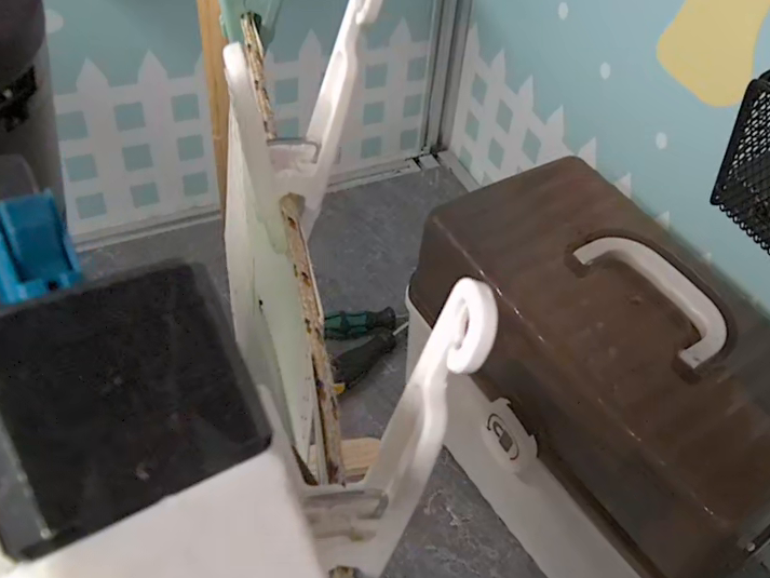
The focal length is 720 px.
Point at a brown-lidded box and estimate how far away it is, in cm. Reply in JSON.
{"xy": [684, 449], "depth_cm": 45.6}
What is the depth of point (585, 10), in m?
0.724
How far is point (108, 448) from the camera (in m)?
0.084
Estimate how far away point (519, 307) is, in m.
0.513
